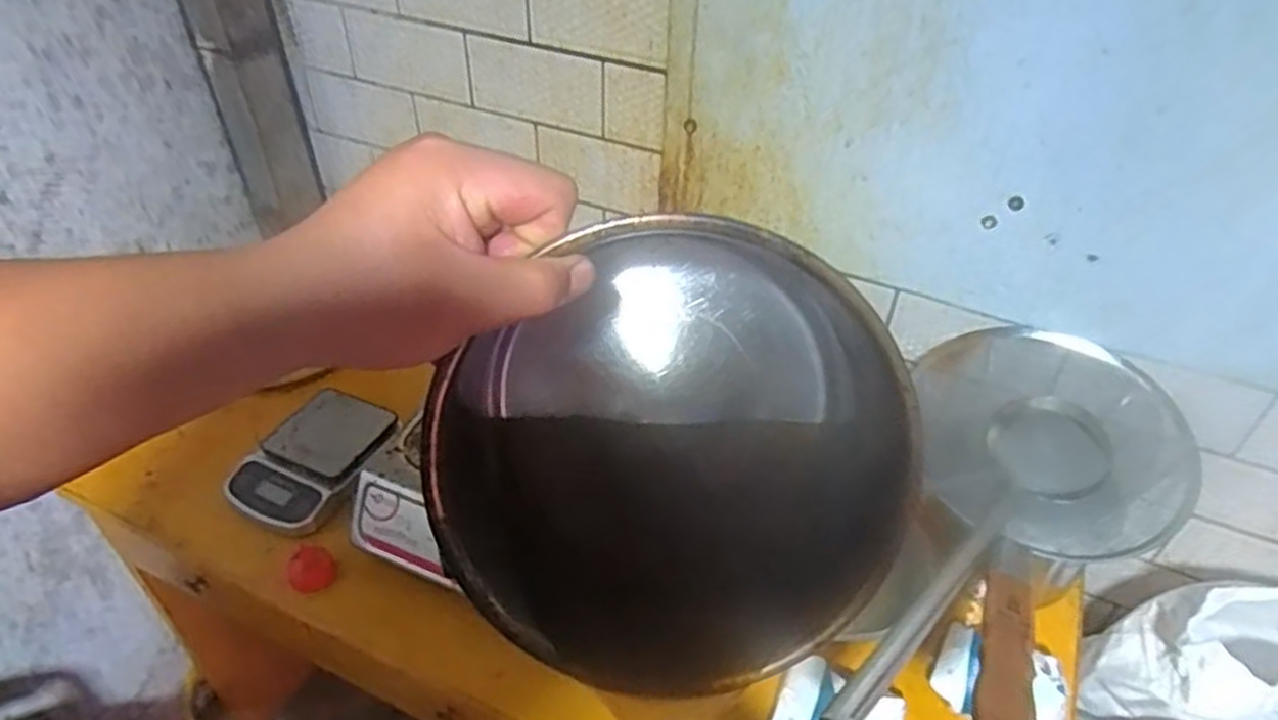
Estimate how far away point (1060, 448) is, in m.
0.832
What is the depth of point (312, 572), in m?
0.869
